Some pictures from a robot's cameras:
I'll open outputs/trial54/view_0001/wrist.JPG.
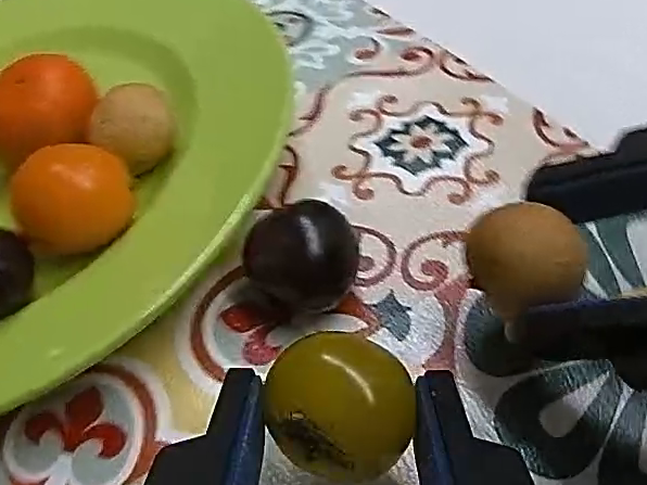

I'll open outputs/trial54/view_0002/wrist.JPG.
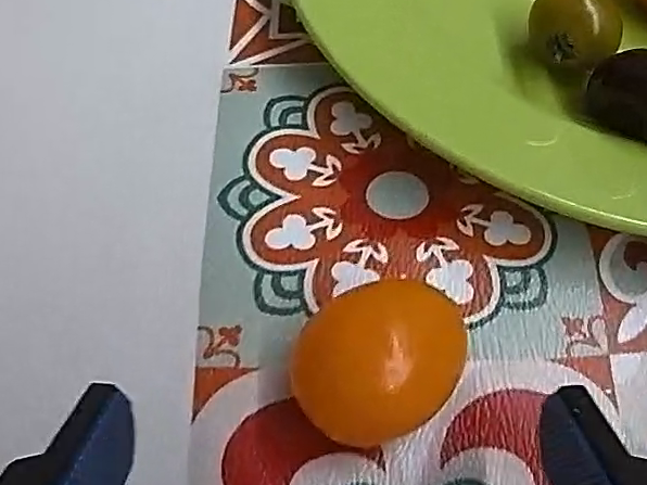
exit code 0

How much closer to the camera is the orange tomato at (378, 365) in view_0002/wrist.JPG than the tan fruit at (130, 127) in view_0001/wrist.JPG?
6.1cm.
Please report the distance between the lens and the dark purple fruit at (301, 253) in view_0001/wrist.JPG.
15.7cm.
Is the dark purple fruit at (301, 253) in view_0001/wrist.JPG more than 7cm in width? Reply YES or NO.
NO.
